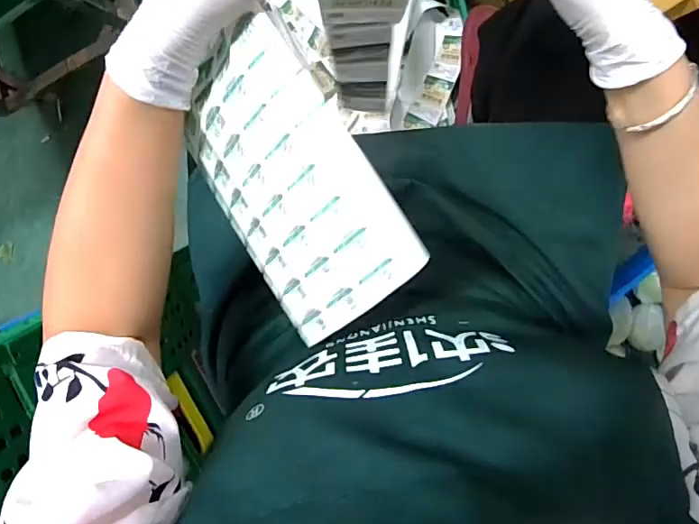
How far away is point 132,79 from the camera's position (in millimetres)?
261

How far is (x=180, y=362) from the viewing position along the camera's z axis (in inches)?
29.27

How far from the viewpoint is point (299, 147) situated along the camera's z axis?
28.2cm

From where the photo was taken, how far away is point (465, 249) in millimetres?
520

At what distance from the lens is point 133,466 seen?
240 mm

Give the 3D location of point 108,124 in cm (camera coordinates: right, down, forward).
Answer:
(-13.4, -7.3, 28.2)

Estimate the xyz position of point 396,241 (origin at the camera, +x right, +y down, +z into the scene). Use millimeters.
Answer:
(24, -10, 286)

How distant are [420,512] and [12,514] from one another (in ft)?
0.629

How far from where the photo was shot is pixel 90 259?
0.307m

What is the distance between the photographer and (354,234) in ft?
0.939

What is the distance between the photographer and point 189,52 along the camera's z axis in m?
0.266

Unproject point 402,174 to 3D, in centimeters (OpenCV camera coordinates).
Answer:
(5.1, -8.4, 52.8)

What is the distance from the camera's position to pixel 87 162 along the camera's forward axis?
0.956 feet
